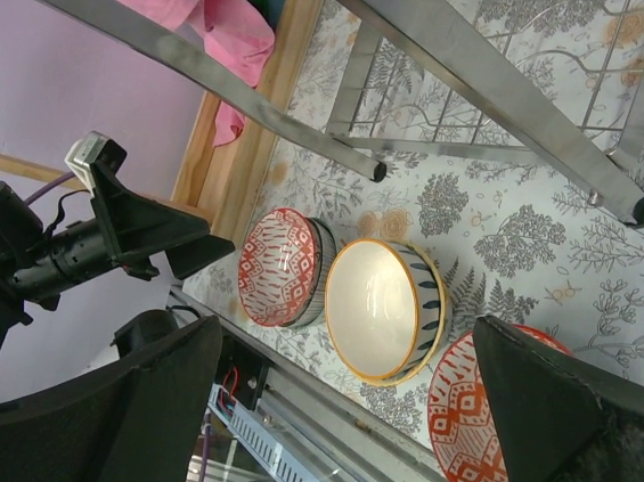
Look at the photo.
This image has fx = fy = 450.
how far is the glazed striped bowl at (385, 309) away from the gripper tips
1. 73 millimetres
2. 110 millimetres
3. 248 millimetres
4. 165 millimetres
3
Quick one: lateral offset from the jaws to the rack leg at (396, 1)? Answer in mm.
14 millimetres to the right
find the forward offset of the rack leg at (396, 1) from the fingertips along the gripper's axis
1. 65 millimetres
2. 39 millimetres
1
